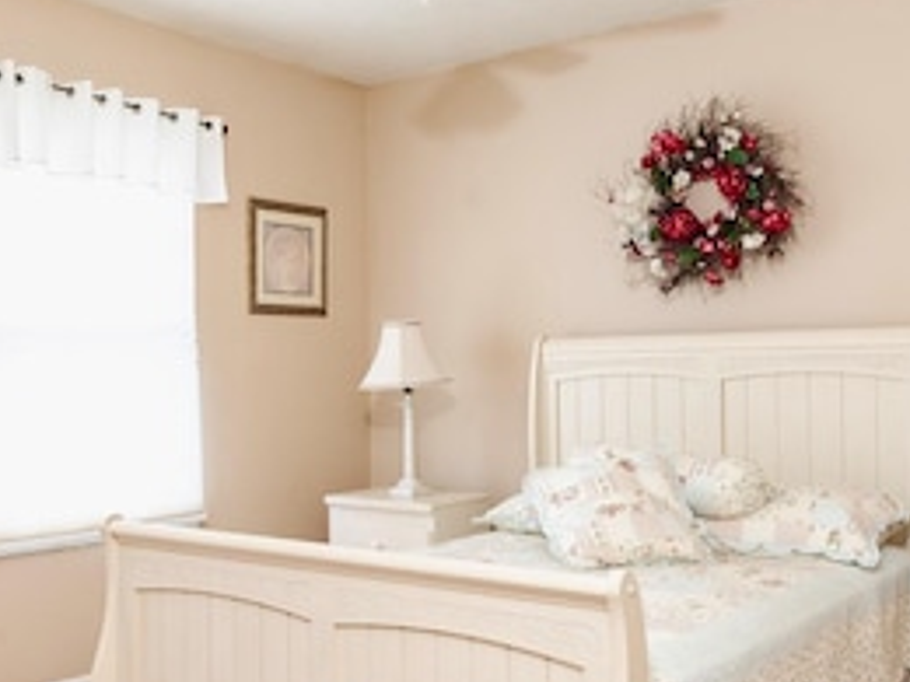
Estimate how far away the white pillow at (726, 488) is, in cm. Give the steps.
Edge pixels: (679, 489), (776, 487)
Real size ≈ 30.5 cm
Size in pixels = √((776 - 679)² + (489 - 487)²) = 97 px
Focal length ≈ 1100 px
Depth = focal length × real size / size in pixels = 1100 × 30.5 / 97 = 345.9 cm
